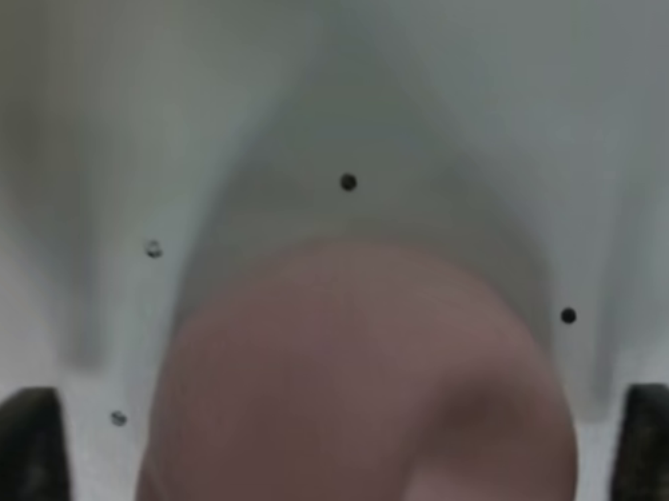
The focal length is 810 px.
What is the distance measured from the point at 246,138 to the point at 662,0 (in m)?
0.067

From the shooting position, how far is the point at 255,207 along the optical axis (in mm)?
133

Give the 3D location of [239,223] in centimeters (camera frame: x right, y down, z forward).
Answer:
(-1.6, -0.4, 13.3)

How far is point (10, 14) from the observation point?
125 millimetres

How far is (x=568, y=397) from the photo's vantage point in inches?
5.55

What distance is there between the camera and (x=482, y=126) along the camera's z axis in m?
0.129

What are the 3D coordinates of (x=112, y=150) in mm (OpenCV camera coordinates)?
(-36, -16, 130)

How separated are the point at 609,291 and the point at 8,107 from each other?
10.1cm

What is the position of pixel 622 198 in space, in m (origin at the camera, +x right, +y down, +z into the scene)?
(0.046, -0.008, 0.132)

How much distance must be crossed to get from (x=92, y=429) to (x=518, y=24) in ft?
0.320

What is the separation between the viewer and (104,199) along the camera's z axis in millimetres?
132

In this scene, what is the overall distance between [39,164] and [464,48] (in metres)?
0.070

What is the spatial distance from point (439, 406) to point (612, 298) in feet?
0.149

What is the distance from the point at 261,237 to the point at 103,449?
0.047m

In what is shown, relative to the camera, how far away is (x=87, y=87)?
12.7 cm

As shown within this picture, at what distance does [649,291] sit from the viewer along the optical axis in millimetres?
136

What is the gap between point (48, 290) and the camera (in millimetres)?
136

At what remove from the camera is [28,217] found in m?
0.132
